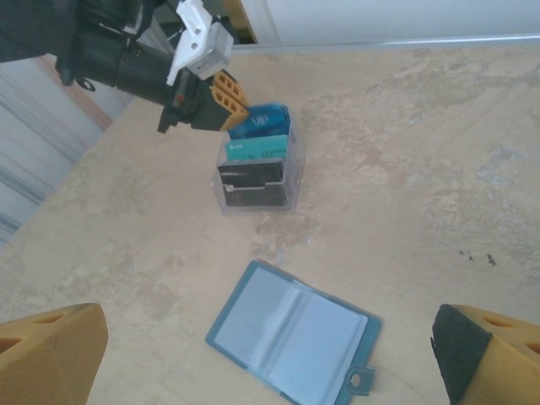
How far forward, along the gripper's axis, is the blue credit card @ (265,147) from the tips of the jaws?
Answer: Roughly 34.9 centimetres.
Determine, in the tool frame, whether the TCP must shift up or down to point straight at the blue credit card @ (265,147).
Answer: Down.
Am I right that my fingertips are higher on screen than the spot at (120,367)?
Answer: Yes.
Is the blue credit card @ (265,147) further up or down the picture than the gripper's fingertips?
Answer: Up.
